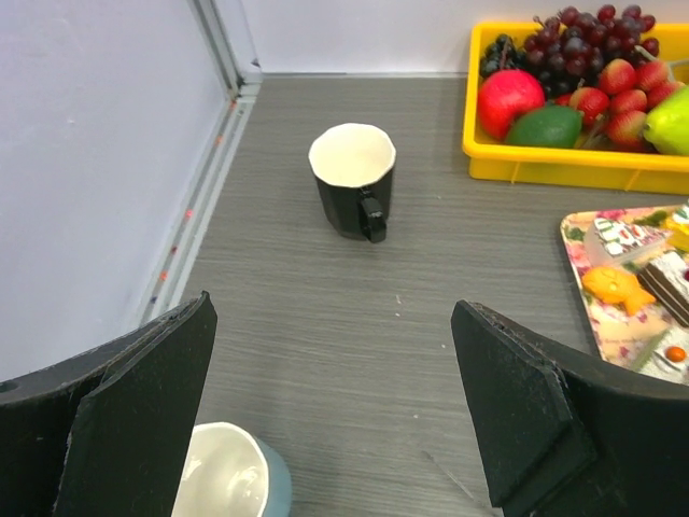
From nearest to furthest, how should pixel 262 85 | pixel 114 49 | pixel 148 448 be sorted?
pixel 148 448
pixel 114 49
pixel 262 85

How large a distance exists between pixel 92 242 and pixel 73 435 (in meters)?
0.44

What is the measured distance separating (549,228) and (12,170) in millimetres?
521

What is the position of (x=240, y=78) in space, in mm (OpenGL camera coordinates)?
(-174, 302, -696)

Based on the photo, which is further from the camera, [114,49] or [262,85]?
[262,85]

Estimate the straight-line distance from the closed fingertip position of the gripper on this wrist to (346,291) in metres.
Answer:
0.31

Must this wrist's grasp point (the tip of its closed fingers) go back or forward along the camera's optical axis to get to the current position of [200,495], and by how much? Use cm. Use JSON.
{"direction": "forward", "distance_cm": 17.2}

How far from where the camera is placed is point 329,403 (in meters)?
0.40

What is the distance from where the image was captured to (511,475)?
0.10m

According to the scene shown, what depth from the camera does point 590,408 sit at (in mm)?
71

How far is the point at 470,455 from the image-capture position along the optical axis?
361 mm

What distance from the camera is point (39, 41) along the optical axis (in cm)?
36.6

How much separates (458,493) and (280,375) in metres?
0.19

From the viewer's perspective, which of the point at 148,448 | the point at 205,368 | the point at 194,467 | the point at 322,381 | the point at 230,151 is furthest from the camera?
the point at 230,151

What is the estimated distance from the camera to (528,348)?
97 mm

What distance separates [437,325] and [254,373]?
18.8 centimetres

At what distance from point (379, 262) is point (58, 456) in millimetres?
412

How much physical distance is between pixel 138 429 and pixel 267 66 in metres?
0.69

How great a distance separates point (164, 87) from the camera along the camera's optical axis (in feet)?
1.77

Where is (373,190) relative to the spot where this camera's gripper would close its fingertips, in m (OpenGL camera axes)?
(0.029, 0.084, -0.247)

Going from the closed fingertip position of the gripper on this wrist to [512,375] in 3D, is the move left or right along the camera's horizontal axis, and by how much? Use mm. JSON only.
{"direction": "right", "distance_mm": 44}

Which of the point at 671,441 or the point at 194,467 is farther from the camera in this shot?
the point at 194,467

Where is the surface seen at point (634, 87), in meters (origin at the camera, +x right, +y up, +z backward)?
(0.333, 0.199, -0.481)

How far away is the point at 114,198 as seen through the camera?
0.47 metres

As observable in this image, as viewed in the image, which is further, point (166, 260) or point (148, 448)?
point (166, 260)

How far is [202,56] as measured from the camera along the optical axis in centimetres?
62.0

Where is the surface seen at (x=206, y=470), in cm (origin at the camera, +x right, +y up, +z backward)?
(-10.7, -16.1, -32.3)
